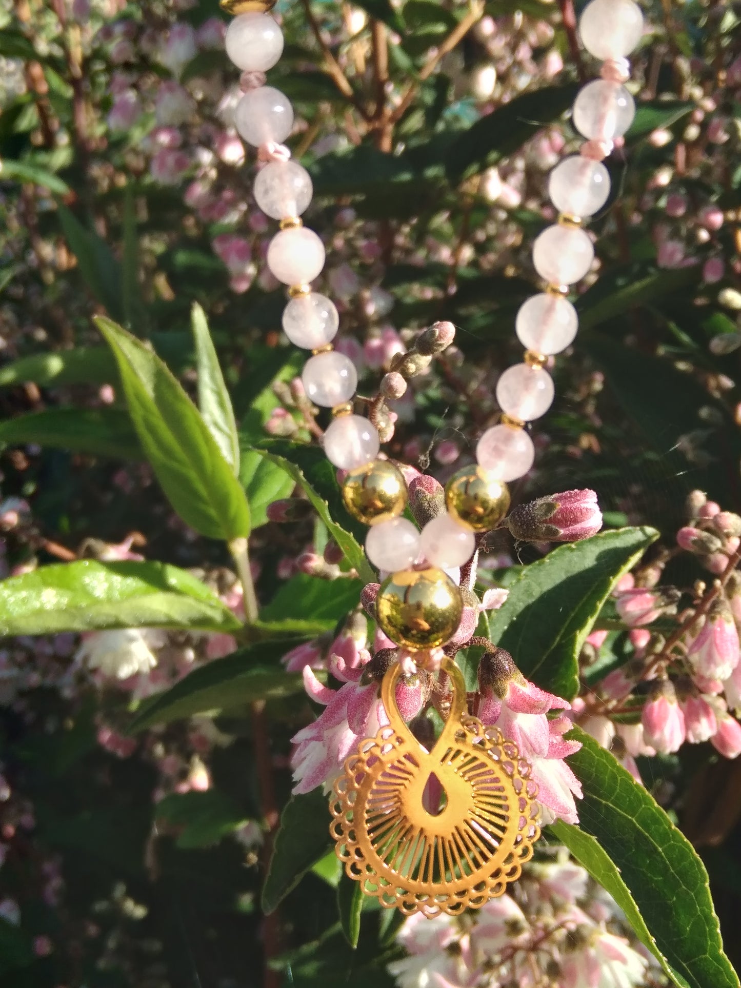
Q1. Checking: how far is the round gemstone bead near (604, 111) from my camera right now?
A1. 0.18 m

Q2. Quick one: depth of the rose quartz bead near (546, 324)?
A2. 0.17 m

Q3. Which would the camera see as farther away: the green leaf near (178, 442) or the gold pendant near (423, 836)?
A3. the green leaf

